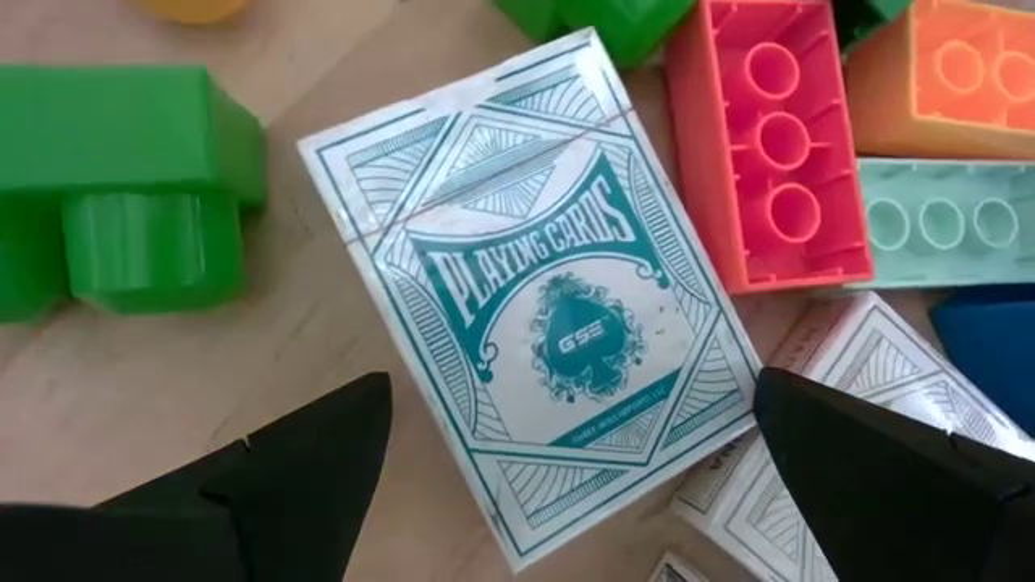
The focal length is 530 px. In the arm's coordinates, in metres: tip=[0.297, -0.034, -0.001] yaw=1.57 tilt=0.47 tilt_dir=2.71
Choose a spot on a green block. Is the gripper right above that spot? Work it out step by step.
Green block: at (123, 185)
Going straight down, the gripper lands at: (570, 387)
Offset right in the picture ≈ -0.080 m
Offset up in the picture ≈ 0.037 m
Picture right, in the arm's axes = (cos(yaw), sin(yaw)) = (cos(1.57), sin(1.57)) = (0.001, 1.000)
Picture up, in the arm's axes = (-sin(yaw), cos(yaw)) = (-1.000, 0.001)
Move = offset right × picture right + offset up × picture up = -0.080 × (0.001, 1.000) + 0.037 × (-1.000, 0.001) = (-0.037, -0.080) m
New position = tip + move = (0.297, -0.034) + (-0.037, -0.080) = (0.260, -0.114) m
Distance to move = √((-0.037)² + (-0.080)²) = 0.088 m
Lined up (within 0.02 m)? 0.088 ≥ 0.02, so no
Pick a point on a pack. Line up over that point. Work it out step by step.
Pack: at (542, 291)
Going straight down, the gripper lands at: (570, 387)
Offset right in the picture ≈ -0.008 m
Offset up in the picture ≈ 0.020 m
Picture right, in the arm's axes = (cos(yaw), sin(yaw)) = (cos(1.57), sin(1.57)) = (0.001, 1.000)
Picture up, in the arm's axes = (-sin(yaw), cos(yaw)) = (-1.000, 0.001)
Move = offset right × picture right + offset up × picture up = -0.008 × (0.001, 1.000) + 0.020 × (-1.000, 0.001) = (-0.020, -0.008) m
New position = tip + move = (0.297, -0.034) + (-0.020, -0.008) = (0.277, -0.042) m
Distance to move = √((-0.020)² + (-0.008)²) = 0.022 m
Lined up to begin with (within 0.02 m)? 0.022 ≥ 0.02, so no
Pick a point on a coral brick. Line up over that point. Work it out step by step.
Coral brick: at (760, 146)
Going straight down, the gripper lands at: (570, 387)
Offset right in the picture ≈ 0.041 m
Offset up in the picture ≈ 0.052 m
Picture right, in the arm's axes = (cos(yaw), sin(yaw)) = (cos(1.57), sin(1.57)) = (0.001, 1.000)
Picture up, in the arm's axes = (-sin(yaw), cos(yaw)) = (-1.000, 0.001)
Move = offset right × picture right + offset up × picture up = 0.041 × (0.001, 1.000) + 0.052 × (-1.000, 0.001) = (-0.052, 0.041) m
New position = tip + move = (0.297, -0.034) + (-0.052, 0.041) = (0.245, 0.007) m
Distance to move = √((-0.052)² + 0.041²) = 0.066 m
Lined up to begin with (within 0.02 m)? 0.066 ≥ 0.02, so no
